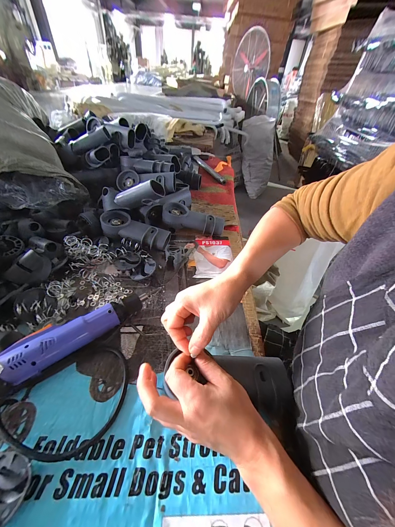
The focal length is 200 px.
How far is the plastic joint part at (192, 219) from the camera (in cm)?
53.8
